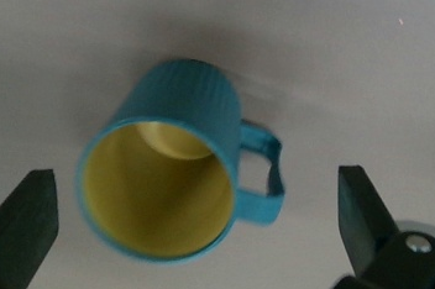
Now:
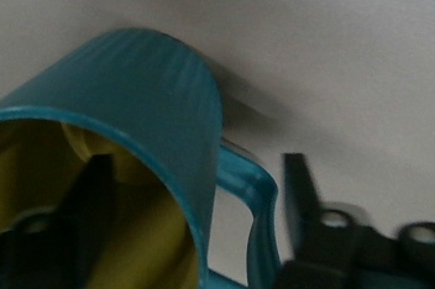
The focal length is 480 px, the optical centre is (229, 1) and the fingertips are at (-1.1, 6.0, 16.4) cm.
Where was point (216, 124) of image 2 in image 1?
[237, 110]
